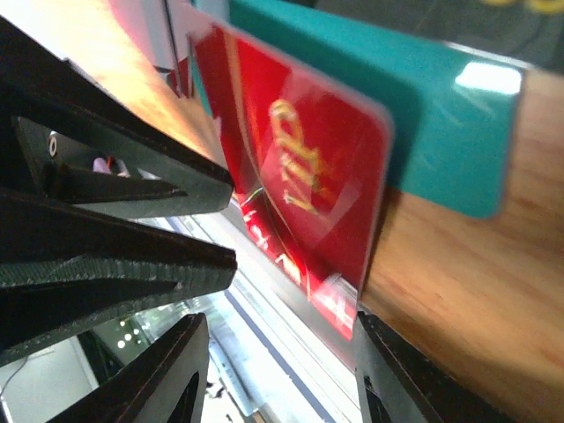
### Range to the surface at [131, 121]?
a) 0.03 m
b) 0.10 m
c) 0.06 m
d) 0.17 m
b

### The surface at [345, 198] is how far from the surface at [483, 385]?
a) 0.10 m
b) 0.03 m
c) 0.04 m
d) 0.06 m
c

### What's the depth of the surface at [483, 385] in this frame?
a) 0.21 m
b) 0.03 m
c) 0.11 m
d) 0.06 m
d

